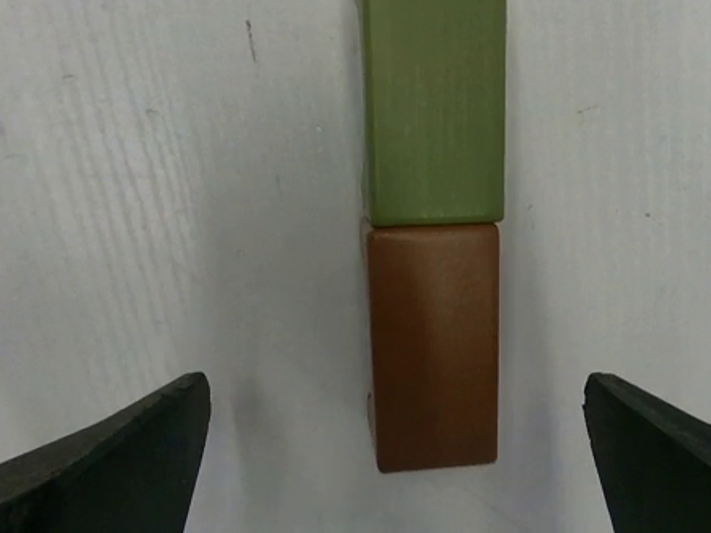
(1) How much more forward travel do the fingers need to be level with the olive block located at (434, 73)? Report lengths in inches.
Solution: About 1.4 in
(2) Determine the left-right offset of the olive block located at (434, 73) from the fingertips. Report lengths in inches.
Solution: 0.3 in to the right
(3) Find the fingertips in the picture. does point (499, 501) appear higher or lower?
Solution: Lower
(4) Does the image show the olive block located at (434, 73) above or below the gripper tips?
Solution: Above
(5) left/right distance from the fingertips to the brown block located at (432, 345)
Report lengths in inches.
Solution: 0.3 in to the right
